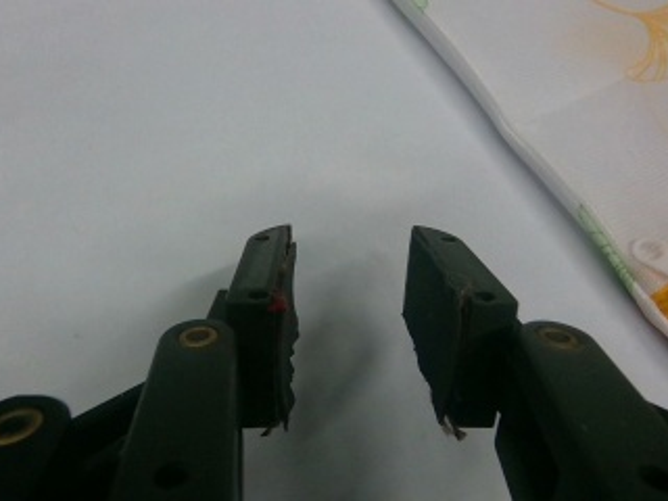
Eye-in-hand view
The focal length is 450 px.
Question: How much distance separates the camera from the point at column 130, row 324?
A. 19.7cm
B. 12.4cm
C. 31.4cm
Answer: B.

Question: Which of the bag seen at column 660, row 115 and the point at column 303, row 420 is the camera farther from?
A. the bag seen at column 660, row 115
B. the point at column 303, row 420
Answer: A.

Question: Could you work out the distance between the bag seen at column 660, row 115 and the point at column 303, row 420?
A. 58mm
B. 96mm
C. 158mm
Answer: C.

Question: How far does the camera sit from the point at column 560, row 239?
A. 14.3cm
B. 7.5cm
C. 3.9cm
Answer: A.

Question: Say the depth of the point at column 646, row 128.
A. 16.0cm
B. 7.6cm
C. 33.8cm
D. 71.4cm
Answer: A.

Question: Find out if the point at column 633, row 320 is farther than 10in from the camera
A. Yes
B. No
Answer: B.

